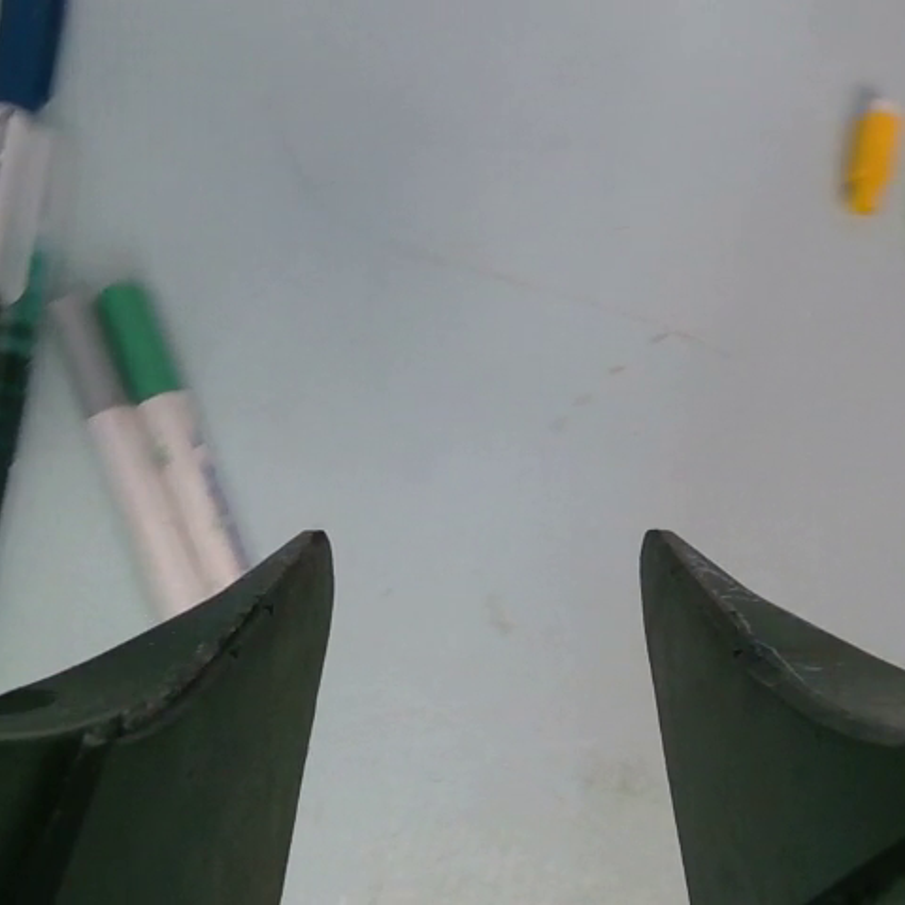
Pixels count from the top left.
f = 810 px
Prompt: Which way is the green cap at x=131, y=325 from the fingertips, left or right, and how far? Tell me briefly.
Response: Maybe 0.092 meters to the left.

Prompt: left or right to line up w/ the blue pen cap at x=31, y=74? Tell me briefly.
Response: Left for the blue pen cap at x=31, y=74.

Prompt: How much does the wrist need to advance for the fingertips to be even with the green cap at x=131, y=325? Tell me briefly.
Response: Approximately 0.076 meters.

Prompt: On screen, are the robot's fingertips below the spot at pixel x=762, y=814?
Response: No.

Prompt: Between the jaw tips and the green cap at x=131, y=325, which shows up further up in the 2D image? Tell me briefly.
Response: The green cap at x=131, y=325 is further up in the 2D image.

